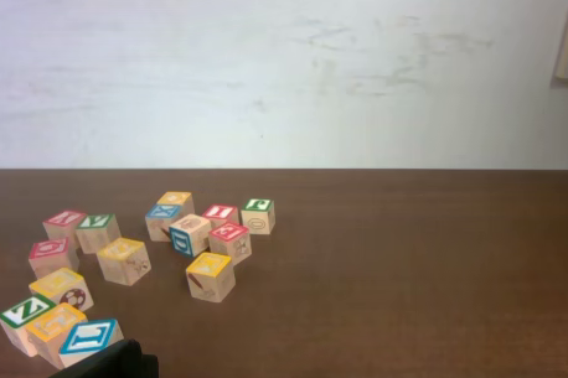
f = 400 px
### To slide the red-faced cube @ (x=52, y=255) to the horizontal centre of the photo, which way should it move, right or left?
right

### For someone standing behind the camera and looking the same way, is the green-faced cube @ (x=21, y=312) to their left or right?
left

